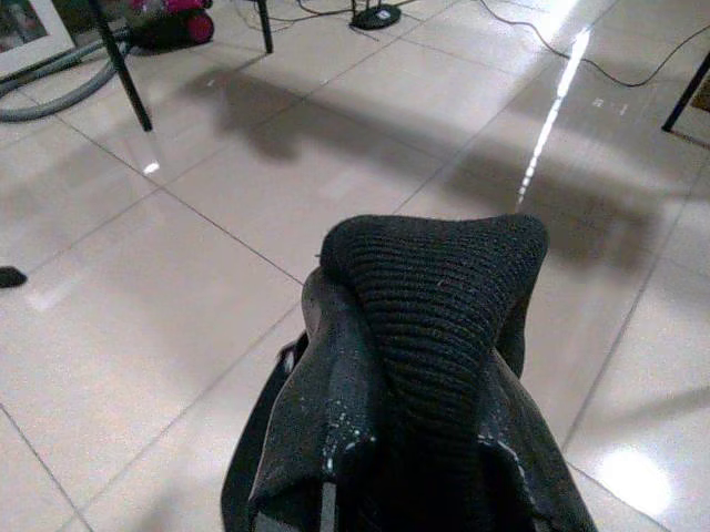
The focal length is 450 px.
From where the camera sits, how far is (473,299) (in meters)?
0.064

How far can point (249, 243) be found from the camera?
107.0 centimetres

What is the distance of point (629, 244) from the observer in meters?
1.019

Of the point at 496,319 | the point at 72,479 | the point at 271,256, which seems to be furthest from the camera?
the point at 271,256

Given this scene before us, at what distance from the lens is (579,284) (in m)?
0.958

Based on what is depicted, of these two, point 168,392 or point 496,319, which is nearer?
point 496,319

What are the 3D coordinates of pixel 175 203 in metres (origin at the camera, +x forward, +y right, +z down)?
(1.170, -0.474, -0.152)

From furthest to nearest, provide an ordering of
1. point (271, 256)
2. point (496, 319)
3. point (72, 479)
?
point (271, 256) > point (72, 479) > point (496, 319)

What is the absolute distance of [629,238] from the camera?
40.45 inches

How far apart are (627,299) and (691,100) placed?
789mm

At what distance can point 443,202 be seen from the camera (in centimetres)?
112.8

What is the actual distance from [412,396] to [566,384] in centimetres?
88.4

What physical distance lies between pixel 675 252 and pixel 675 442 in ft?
1.451

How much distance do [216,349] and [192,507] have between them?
28.1 cm

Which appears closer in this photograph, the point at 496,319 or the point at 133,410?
the point at 496,319

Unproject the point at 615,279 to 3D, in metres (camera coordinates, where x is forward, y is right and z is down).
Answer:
(0.962, 0.554, 0.040)

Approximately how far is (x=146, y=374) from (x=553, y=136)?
119.0 centimetres

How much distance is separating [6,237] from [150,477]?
0.776 m

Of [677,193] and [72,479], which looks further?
[677,193]

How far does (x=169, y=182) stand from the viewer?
1226 mm

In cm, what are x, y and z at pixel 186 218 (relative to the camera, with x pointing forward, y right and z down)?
(113.2, -43.1, -10.7)

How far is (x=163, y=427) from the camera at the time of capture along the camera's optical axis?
0.811 metres

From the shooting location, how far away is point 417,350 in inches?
2.38
